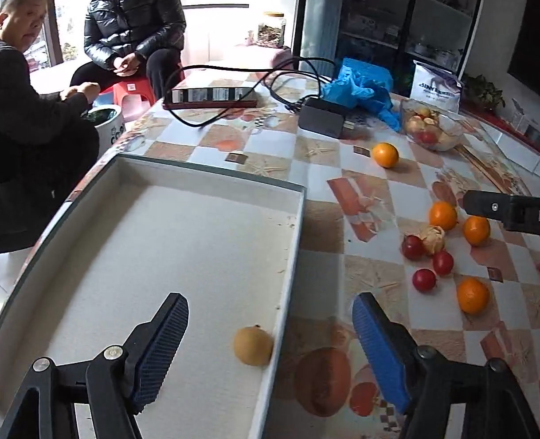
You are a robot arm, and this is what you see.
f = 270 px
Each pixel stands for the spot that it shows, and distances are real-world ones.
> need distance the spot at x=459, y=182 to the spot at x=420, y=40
1648 mm
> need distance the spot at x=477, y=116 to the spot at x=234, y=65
1650 mm
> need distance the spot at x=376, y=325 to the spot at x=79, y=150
851 mm
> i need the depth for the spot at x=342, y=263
232 mm
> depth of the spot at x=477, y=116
1408 mm
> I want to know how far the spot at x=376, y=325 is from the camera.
87 mm
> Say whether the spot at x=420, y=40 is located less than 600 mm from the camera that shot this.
no
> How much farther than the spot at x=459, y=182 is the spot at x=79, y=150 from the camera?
297 mm
